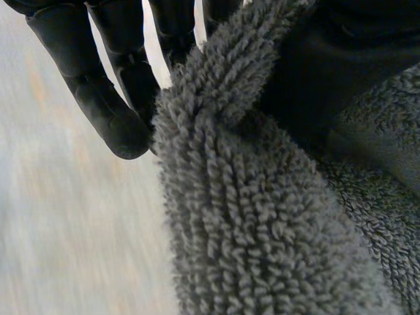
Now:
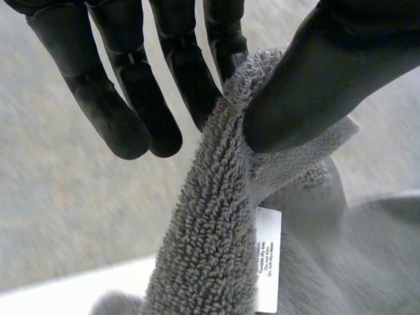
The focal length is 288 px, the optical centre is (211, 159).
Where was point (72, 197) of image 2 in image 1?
[127, 300]
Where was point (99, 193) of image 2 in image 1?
[153, 291]
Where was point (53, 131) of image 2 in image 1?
[100, 238]
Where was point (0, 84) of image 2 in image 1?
[45, 202]
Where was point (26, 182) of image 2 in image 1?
[83, 294]
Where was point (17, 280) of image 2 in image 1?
out of view
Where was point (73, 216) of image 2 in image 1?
out of view
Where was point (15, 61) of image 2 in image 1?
[55, 176]
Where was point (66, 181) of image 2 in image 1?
[119, 285]
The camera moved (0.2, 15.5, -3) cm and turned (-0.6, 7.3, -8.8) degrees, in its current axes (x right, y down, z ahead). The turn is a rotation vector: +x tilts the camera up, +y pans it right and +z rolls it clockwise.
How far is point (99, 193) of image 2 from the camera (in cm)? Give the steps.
Same point in image 1: (153, 291)
Lens distortion: small
Corrected for the turn = (153, 291) rotated by (0.6, -7.3, 8.8) degrees = (94, 279)
Disparity in y = 279 − 193 = 86 px
Pixels from centre = 279 − 159 = 120 px
Depth = (focal length × move down − pixels from centre × move ahead) / disparity = (288 × 15.5 − 120 × (-3)) / 86 = (4464 − (-360)) / 86 = 4824 / 86 = 56.1 cm
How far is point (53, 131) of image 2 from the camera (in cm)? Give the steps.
Same point in image 1: (100, 238)
Lens distortion: small
Corrected for the turn = (100, 238) rotated by (0.6, -7.3, 8.8) degrees = (44, 218)
Disparity in y = 218 − 131 = 87 px
Pixels from centre = 218 − 159 = 59 px
Depth = (focal length × move down − pixels from centre × move ahead) / disparity = (288 × 15.5 − 59 × (-3)) / 87 = (4464 − (-177)) / 87 = 4641 / 87 = 53.3 cm
